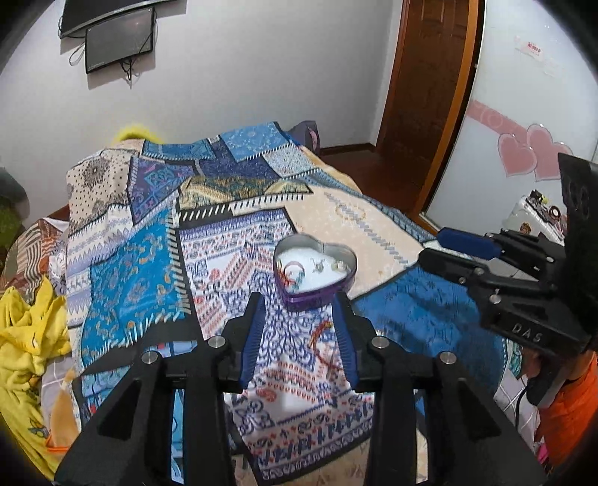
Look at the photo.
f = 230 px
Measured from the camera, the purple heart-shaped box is 23.1 centimetres away.
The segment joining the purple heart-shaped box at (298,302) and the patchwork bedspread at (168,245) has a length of 18.8 centimetres.
